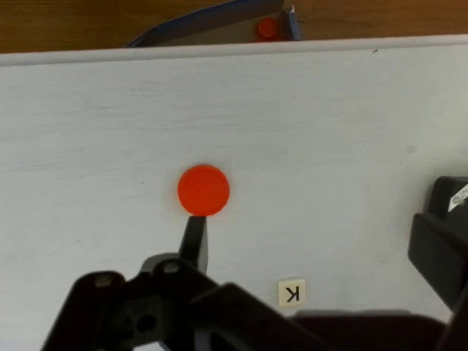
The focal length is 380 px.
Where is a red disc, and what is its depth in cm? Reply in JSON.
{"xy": [203, 187], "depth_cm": 23.7}
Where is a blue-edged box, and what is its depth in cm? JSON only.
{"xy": [224, 23], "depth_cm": 63.0}
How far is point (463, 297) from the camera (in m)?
0.094
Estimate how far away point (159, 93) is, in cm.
22.3
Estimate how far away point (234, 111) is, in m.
0.232
